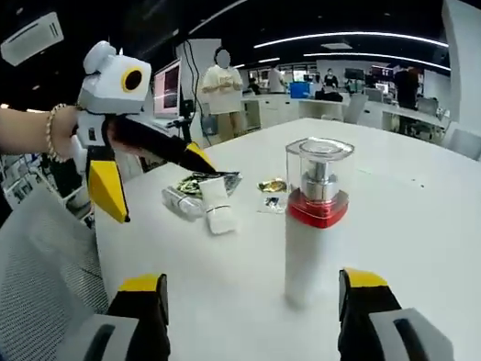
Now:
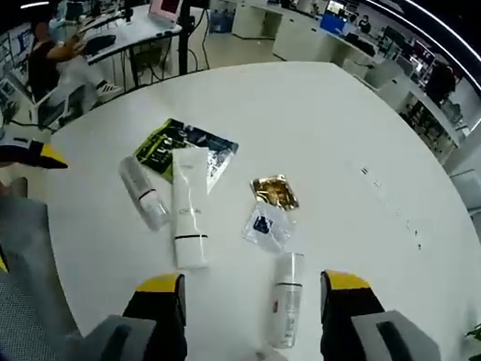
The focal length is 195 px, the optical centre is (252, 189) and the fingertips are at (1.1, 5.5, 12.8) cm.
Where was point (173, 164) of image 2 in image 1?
[200, 189]
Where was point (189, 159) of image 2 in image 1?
[211, 183]
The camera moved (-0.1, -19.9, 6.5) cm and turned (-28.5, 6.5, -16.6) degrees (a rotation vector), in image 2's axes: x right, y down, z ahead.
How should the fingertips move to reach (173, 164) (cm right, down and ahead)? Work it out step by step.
Match in image 1: (200, 189)
Lens distortion: small
Corrected for the turn = (200, 189) rotated by (28.5, -6.5, 16.6) degrees = (183, 59)
Parallax in y = 59 − 164 = -105 px
Pixels from centre = 59 − 189 = -130 px
Depth = (focal length × move down − pixels from centre × move ahead) ÷ parallax = (195 × (-19.9) − (-130) × 6.5) ÷ (-105) = (-3880.5 − (-845)) ÷ (-105) = -3035.5 ÷ (-105) = 28.9 cm
Right of the camera ≈ -12.7 cm
Down from the camera ≈ -4.0 cm
From the fingertips = (right, down, depth) − fingertips = (-12.7, -4.0, 28.9) − (1.1, 5.5, 12.8) = (-13.8, -9.5, 16.1) cm
Between the fingers? no
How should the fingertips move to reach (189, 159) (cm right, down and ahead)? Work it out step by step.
Match in image 1: (211, 183)
Lens distortion: small
Corrected for the turn = (211, 183) rotated by (28.5, -6.5, 16.6) degrees = (198, 56)
Parallax in y = 56 − 159 = -103 px
Pixels from centre = 56 − 189 = -133 px
Depth = (focal length × move down − pixels from centre × move ahead) ÷ parallax = (195 × (-19.9) − (-133) × 6.5) ÷ (-103) = (-3880.5 − (-864.5)) ÷ (-103) = -3016 ÷ (-103) = 29.3 cm
Right of the camera ≈ -9.9 cm
Down from the camera ≈ -4.8 cm
From the fingertips = (right, down, depth) − fingertips = (-9.9, -4.8, 29.3) − (1.1, 5.5, 12.8) = (-11.0, -10.3, 16.5) cm
Between the fingers? no
